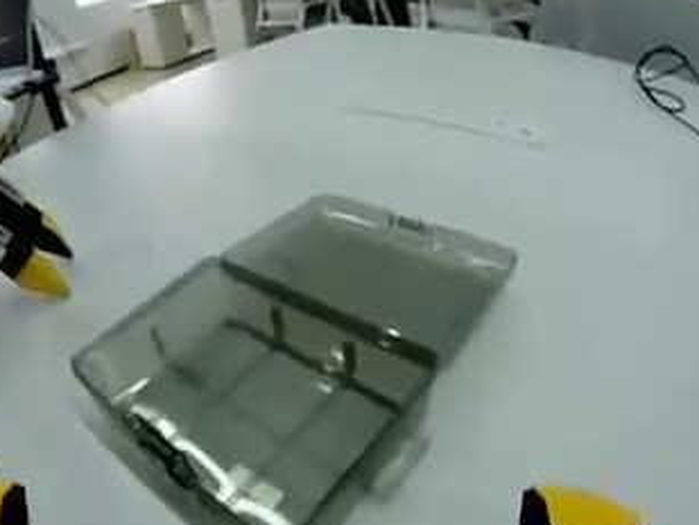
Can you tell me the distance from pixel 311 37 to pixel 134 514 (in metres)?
1.143

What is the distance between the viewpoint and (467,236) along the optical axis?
1.045ft

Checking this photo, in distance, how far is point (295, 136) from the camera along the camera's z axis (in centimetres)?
55.8

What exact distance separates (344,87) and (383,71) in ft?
0.344

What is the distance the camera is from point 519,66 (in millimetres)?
797

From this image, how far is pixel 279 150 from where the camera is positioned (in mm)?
531

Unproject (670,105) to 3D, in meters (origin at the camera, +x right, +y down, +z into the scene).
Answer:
(0.553, -0.263, 0.644)

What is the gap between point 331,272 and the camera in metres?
0.303

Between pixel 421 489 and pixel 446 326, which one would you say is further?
pixel 446 326

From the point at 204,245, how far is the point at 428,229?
7.24 inches

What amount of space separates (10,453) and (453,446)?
0.258 meters

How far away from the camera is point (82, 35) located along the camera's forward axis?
13.222 ft

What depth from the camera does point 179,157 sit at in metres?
0.543

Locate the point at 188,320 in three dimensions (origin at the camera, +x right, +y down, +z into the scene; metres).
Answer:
(-0.100, 0.036, 0.285)

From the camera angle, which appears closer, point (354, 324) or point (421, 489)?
point (421, 489)

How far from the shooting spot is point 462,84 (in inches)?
27.39

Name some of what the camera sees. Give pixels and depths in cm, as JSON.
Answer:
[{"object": "monitor", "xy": [5, 19], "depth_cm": 68.2}]

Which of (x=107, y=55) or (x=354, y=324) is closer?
(x=354, y=324)
